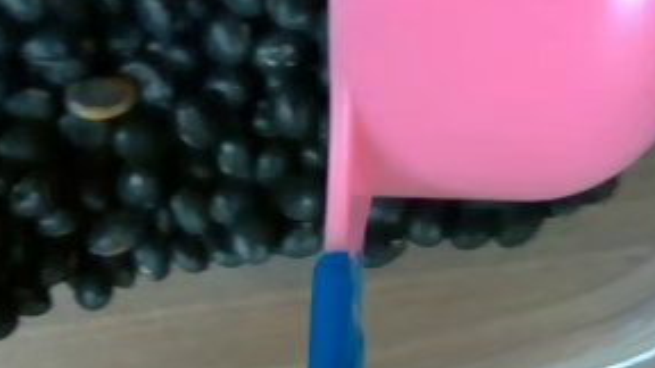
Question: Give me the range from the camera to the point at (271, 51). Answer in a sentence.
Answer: Its depth is about 4.9 inches.

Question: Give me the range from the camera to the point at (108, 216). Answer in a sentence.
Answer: Its depth is about 5.2 inches.

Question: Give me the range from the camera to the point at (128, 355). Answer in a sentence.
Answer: Its depth is about 7.0 inches.

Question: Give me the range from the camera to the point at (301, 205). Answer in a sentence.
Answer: Its depth is about 5.3 inches.

